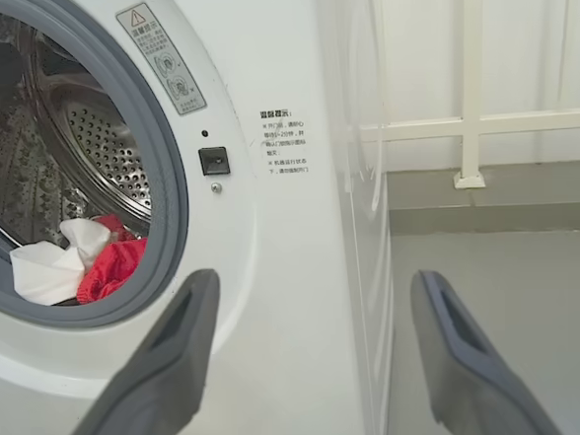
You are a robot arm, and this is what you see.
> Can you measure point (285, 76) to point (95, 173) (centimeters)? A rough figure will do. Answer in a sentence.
The 3D distance between point (285, 76) and point (95, 173) comes to 57 cm.
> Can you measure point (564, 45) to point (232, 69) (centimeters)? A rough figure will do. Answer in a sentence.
The 3D distance between point (564, 45) and point (232, 69) comes to 91 cm.
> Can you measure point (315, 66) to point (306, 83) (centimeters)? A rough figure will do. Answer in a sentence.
The 3D distance between point (315, 66) and point (306, 83) comes to 1 cm.
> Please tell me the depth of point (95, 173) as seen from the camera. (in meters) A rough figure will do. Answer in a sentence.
The z-distance from the camera to point (95, 173) is 0.78 m.
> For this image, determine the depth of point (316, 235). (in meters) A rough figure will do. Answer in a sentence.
The camera is separated from point (316, 235) by 0.35 m.
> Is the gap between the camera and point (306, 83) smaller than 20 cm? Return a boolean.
false
